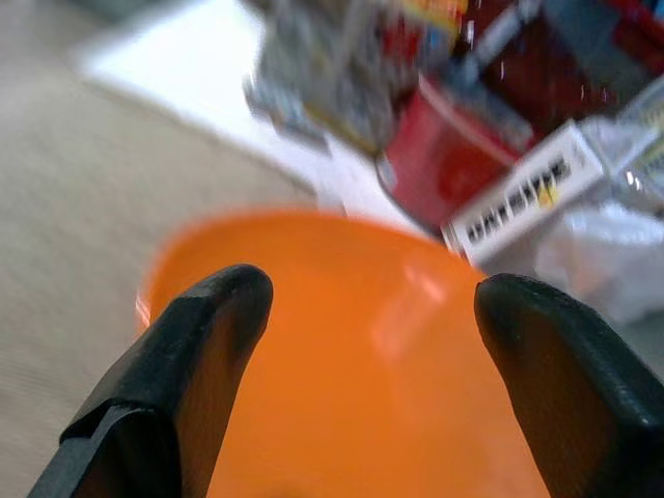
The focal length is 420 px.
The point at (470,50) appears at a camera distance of 0.376 m.
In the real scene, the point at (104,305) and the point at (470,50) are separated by 0.368 m, point to point.
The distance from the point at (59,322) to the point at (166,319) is 0.095 m.
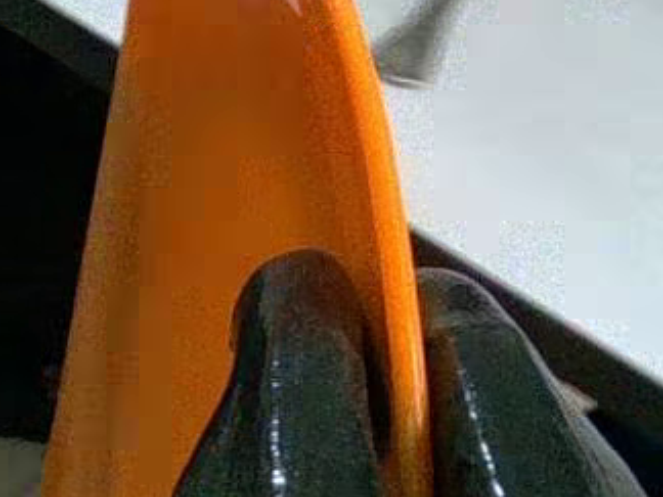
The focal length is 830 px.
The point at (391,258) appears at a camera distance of 0.078 m.
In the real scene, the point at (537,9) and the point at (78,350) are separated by 0.271 m, point to point.
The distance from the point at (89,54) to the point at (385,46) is 0.110 m.
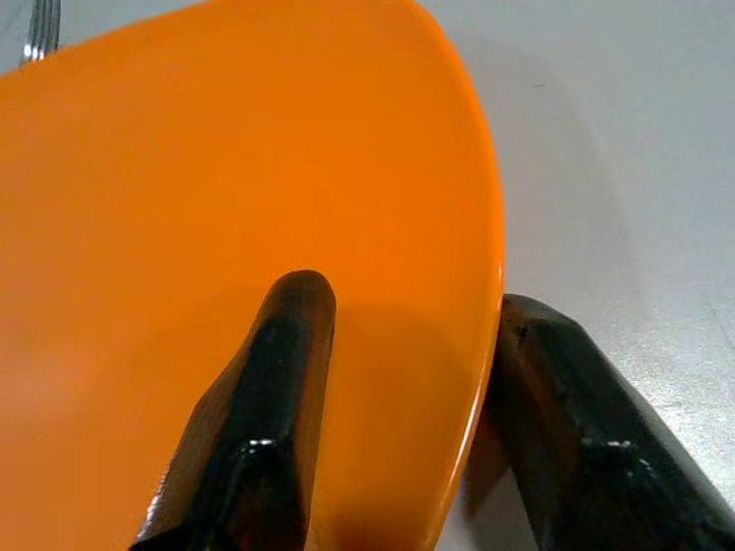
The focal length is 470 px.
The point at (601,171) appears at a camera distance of 0.109 m.
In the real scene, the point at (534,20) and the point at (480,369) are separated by 0.113 m, point to point.
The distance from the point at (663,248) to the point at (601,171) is 0.023 m.
